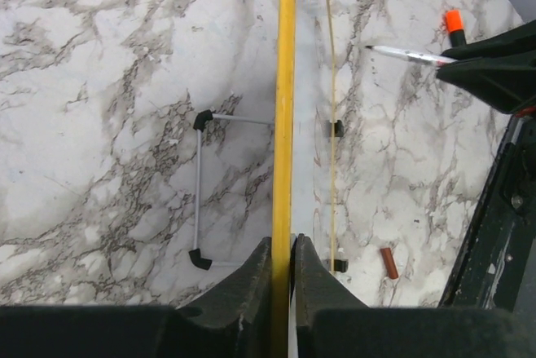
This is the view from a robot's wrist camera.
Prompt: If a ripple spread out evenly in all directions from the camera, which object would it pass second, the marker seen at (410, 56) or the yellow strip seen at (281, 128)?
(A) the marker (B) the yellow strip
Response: (A)

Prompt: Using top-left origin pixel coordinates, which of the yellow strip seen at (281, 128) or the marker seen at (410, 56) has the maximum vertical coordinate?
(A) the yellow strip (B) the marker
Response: (A)

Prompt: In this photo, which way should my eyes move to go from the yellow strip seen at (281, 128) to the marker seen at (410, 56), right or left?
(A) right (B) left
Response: (A)

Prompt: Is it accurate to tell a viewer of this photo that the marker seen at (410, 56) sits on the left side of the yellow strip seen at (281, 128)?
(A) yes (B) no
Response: (B)

